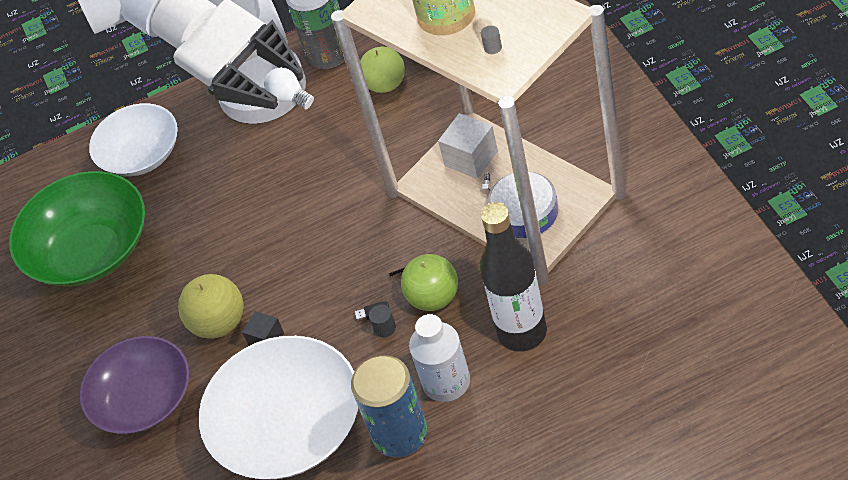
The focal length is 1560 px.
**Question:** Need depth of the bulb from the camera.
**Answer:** 164 centimetres

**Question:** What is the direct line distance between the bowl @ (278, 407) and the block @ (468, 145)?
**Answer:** 41 centimetres

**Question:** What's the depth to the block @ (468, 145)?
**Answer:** 196 centimetres

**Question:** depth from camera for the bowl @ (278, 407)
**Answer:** 185 centimetres

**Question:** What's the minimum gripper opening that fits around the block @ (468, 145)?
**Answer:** 7 centimetres

